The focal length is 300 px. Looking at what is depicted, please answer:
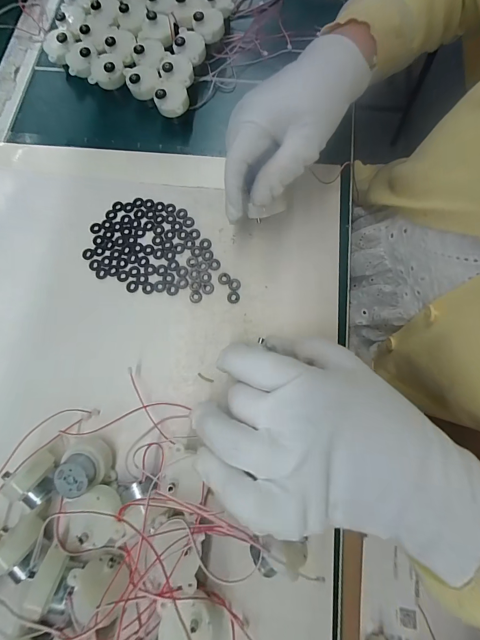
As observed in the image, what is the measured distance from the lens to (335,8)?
28.4cm

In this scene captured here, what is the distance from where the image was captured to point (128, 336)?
0.258 m

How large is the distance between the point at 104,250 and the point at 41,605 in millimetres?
239

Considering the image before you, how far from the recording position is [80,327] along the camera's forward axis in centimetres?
25.8

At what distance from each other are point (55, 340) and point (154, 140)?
21.2 centimetres

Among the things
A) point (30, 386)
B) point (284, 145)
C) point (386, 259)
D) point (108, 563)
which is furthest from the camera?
point (386, 259)

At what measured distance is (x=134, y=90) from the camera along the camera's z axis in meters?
0.264

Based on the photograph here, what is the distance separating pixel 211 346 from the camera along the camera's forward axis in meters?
0.256

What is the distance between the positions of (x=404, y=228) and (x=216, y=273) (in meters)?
0.164

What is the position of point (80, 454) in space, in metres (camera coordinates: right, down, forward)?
(-0.111, 0.090, 0.226)

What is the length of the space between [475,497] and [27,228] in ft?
1.206

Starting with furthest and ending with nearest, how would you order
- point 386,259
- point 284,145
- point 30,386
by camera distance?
point 386,259 > point 30,386 > point 284,145

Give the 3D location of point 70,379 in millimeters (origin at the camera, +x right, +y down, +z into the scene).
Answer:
(-135, 44, 252)

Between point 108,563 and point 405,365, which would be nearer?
point 108,563

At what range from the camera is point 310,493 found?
16.2 cm

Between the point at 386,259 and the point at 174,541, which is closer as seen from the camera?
the point at 174,541

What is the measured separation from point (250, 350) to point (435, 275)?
0.489 ft

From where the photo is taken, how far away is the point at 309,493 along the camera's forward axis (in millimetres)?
162

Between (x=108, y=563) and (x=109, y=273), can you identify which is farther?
(x=109, y=273)

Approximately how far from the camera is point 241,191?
0.220m

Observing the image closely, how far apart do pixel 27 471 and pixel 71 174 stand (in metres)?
0.248

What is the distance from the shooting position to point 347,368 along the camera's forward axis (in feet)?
0.642

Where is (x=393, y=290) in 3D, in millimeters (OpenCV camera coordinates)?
(141, -30, 277)
